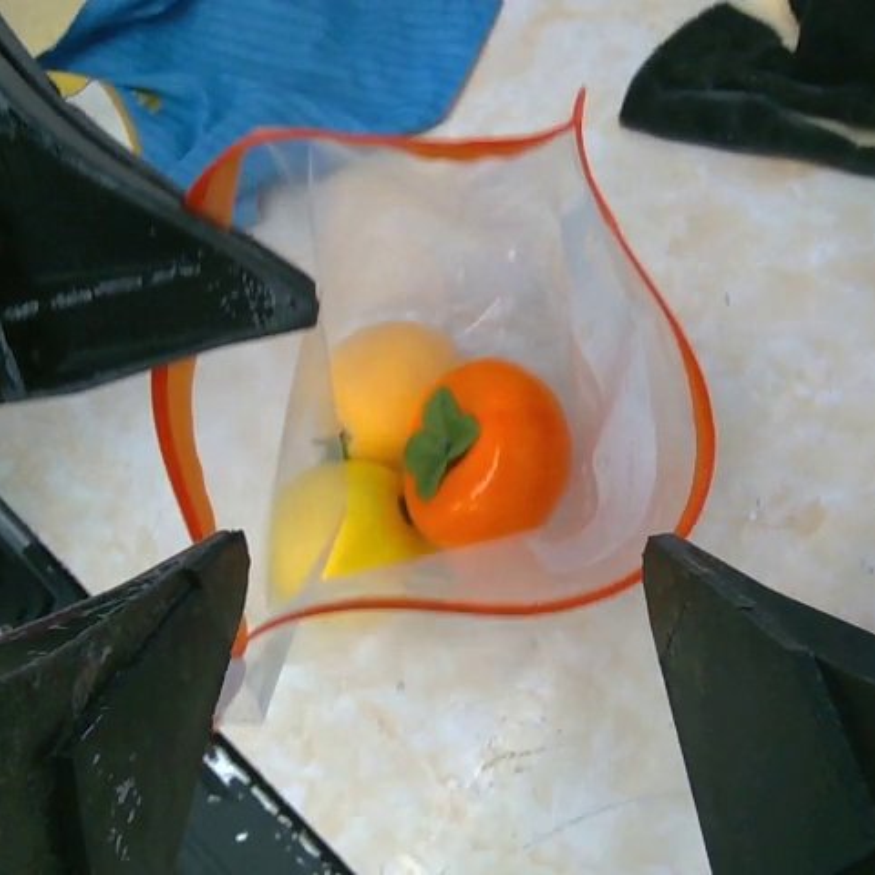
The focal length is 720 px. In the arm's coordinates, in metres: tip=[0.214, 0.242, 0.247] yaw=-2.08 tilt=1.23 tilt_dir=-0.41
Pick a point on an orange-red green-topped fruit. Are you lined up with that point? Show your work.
Orange-red green-topped fruit: at (487, 451)
Spot straight below the gripper: (573, 633)
Offset right in the image: about -0.019 m
Offset up in the image: about 0.064 m
Image right, in the arm's axes = (cos(yaw), sin(yaw)) = (cos(-2.08), sin(-2.08)) = (-0.487, -0.873)
Image up, in the arm's axes = (-sin(yaw), cos(yaw)) = (0.873, -0.487)
Move = offset right * image right + offset up * image up = -0.019 * (-0.487, -0.873) + 0.064 * (0.873, -0.487) = (0.065, -0.015) m
Goal = tip + move = (0.214, 0.242) + (0.065, -0.015) = (0.279, 0.227) m
Distance to move = sqrt(0.065^2 + (-0.015)^2) = 0.067 m
Lined up (within 0.02 m)? 0.067 >= 0.02, so no
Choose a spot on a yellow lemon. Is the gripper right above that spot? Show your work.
Yellow lemon: at (385, 369)
Spot straight below the gripper: (573, 633)
Offset right in the image: about -0.080 m
Offset up in the image: about 0.124 m
Image right, in the arm's axes = (cos(yaw), sin(yaw)) = (cos(-2.08), sin(-2.08)) = (-0.487, -0.873)
Image up, in the arm's axes = (-sin(yaw), cos(yaw)) = (0.873, -0.487)
Move = offset right * image right + offset up * image up = -0.080 * (-0.487, -0.873) + 0.124 * (0.873, -0.487) = (0.147, 0.009) m
Goal = tip + move = (0.214, 0.242) + (0.147, 0.009) = (0.361, 0.251) m
Distance to move = sqrt(0.147^2 + 0.009^2) = 0.147 m
Lined up (within 0.02 m)? 0.147 >= 0.02, so no
